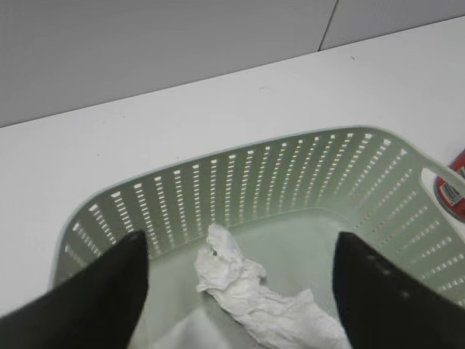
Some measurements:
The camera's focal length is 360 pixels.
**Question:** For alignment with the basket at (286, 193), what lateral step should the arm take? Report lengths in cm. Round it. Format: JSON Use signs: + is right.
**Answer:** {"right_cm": 4}

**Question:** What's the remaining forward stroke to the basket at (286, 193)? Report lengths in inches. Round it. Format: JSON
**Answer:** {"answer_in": 7}

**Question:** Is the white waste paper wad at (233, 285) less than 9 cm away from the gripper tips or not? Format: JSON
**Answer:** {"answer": false}

